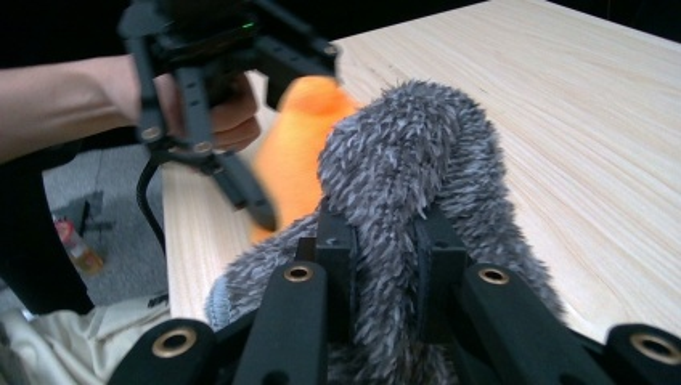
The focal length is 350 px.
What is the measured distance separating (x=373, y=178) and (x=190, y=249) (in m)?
0.22

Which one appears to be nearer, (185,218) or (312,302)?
(312,302)

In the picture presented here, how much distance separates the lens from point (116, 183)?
1415 mm

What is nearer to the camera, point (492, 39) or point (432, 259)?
point (432, 259)

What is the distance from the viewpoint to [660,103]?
0.34 metres

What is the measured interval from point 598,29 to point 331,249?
0.57 m

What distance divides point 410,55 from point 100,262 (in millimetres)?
1163

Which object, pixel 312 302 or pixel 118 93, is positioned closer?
pixel 312 302

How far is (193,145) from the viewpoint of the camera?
0.509 ft

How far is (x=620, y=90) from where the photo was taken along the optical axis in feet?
1.17

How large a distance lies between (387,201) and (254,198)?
0.08 metres

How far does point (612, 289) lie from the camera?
21.0 cm

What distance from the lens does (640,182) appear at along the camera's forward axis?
0.27 metres

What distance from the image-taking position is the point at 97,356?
30.5 cm

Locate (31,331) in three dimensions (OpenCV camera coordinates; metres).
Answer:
(-0.281, 0.127, 0.316)

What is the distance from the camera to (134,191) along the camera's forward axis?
1370 mm

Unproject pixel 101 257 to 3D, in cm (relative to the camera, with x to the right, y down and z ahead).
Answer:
(-79.0, 21.7, 115.1)
